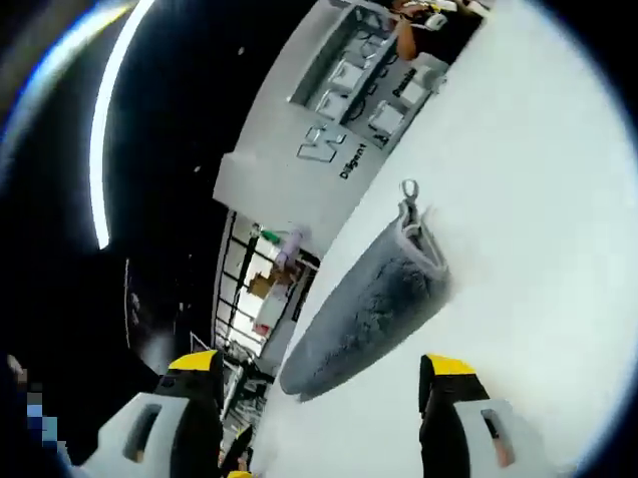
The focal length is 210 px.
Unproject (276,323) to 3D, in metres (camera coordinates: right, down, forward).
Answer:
(-0.513, 0.999, 2.338)

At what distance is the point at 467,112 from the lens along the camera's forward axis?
376 mm

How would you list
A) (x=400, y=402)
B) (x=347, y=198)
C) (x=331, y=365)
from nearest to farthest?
(x=400, y=402), (x=331, y=365), (x=347, y=198)

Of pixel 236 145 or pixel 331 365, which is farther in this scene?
pixel 236 145

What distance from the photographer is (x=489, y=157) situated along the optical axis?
0.205m

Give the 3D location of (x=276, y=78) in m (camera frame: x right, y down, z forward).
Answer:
(-0.638, -2.422, 2.437)

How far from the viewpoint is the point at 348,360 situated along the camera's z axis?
8.33 inches

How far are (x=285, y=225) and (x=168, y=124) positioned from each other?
2264 mm

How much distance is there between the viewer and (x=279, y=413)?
0.306m

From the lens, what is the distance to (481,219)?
17.1 centimetres

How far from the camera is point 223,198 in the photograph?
316.2 cm

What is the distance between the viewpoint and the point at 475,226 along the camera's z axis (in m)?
0.174

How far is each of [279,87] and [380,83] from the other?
1500mm

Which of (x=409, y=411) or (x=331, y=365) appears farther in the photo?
(x=331, y=365)

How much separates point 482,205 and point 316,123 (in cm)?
287.2

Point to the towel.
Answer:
(369, 304)

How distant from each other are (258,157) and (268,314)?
7.097 ft

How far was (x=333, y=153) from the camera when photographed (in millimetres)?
2683
